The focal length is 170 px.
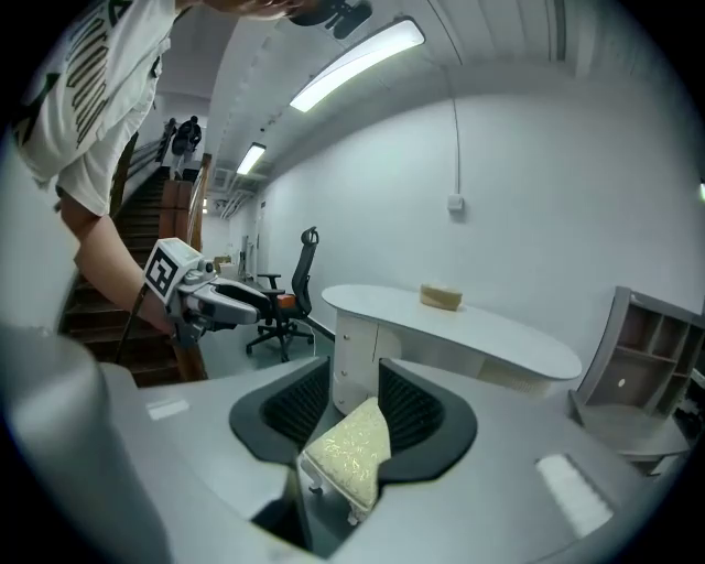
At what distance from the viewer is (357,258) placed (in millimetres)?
1512

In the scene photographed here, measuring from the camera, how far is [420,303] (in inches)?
35.32

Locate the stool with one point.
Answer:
[350,447]

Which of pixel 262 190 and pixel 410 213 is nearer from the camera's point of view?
pixel 410 213

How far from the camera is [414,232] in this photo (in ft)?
3.699

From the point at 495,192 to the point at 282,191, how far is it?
9.946ft

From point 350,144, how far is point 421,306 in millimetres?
1758

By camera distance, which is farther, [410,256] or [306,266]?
[306,266]

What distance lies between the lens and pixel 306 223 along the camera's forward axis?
82.15 inches

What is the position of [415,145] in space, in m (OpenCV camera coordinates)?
(0.479, -1.036, 1.039)

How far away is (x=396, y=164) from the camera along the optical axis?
3.848 feet

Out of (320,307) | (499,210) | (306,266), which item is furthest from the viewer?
(320,307)

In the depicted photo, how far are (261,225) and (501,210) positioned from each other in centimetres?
410.2

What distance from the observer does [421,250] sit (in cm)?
110.2

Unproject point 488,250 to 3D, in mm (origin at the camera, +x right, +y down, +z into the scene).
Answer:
(791, -170, 813)

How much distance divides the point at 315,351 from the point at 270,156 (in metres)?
3.644

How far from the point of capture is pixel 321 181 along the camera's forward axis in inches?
72.79

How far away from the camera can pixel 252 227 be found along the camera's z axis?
3.941m
